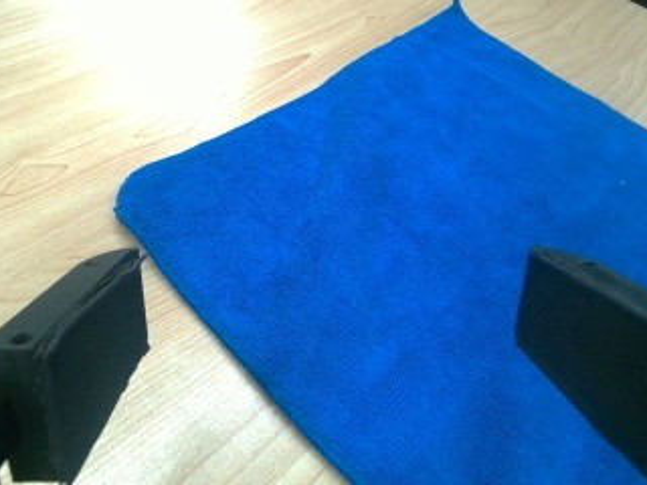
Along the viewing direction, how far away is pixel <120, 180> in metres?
Roughly 0.208m.

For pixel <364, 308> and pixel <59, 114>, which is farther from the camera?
The more distant is pixel <59, 114>.

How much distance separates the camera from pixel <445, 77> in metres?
0.300m or so.

